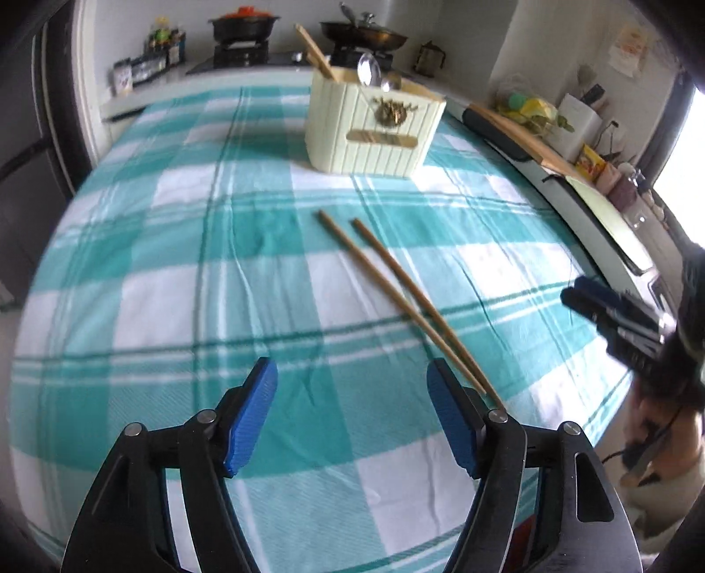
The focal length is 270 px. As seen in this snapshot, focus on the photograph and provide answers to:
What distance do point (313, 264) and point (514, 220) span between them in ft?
1.099

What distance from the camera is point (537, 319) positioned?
258 millimetres

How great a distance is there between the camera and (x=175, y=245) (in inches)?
8.73

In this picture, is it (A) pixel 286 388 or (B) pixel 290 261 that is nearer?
(A) pixel 286 388

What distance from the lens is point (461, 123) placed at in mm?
643

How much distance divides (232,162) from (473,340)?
0.358 meters

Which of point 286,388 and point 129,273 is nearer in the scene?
point 286,388

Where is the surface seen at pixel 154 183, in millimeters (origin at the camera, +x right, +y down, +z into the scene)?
(-258, -142, 269)

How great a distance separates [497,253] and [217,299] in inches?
12.51

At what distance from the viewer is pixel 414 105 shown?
264 millimetres

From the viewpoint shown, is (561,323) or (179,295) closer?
(179,295)

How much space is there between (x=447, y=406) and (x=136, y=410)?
0.648 ft

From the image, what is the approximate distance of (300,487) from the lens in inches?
5.34

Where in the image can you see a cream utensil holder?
[372,126]

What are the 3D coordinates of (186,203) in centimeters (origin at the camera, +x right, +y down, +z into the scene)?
(-18.6, -10.0, 25.6)

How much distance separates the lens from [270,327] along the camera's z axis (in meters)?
0.198

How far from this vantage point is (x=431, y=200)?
0.342 meters

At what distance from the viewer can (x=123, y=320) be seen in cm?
16.9
